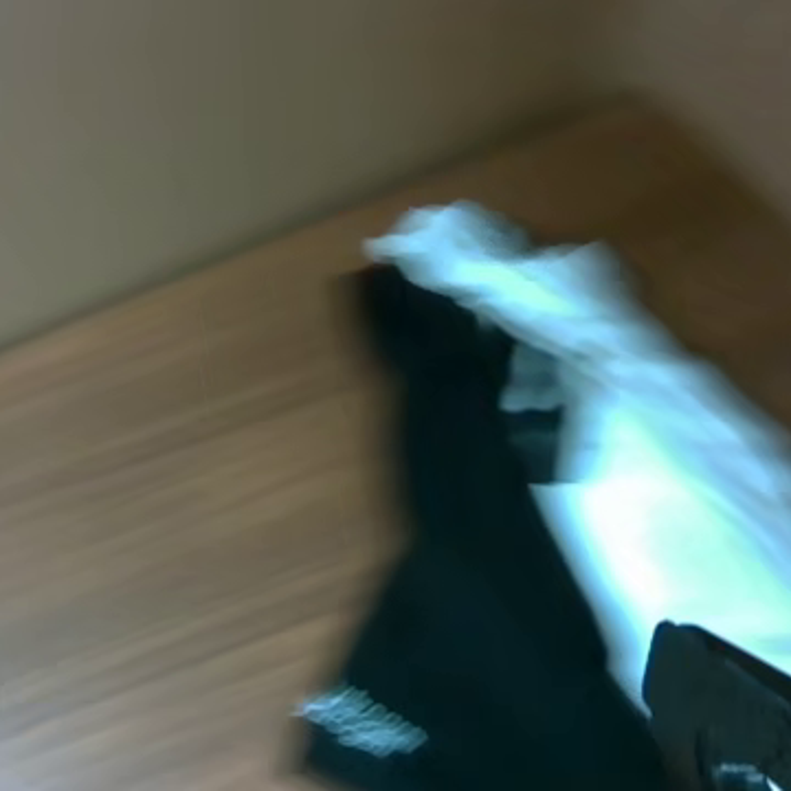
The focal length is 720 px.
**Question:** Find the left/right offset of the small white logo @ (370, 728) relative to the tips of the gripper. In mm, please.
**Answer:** Estimate: 16 mm to the right.

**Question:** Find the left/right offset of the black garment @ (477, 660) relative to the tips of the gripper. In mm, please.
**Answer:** Estimate: 64 mm to the right.

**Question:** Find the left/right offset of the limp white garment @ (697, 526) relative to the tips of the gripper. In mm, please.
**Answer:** Estimate: 153 mm to the right.

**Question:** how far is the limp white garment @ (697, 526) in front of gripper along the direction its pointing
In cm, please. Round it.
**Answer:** Roughly 18 cm.

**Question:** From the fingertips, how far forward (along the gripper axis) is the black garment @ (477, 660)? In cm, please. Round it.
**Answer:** Still 17 cm.

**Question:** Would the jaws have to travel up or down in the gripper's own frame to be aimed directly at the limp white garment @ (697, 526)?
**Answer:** The gripper should go down.

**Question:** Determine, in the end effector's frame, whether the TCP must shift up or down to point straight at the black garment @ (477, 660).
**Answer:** Shift down.

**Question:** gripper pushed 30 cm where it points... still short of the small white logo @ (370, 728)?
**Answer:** no

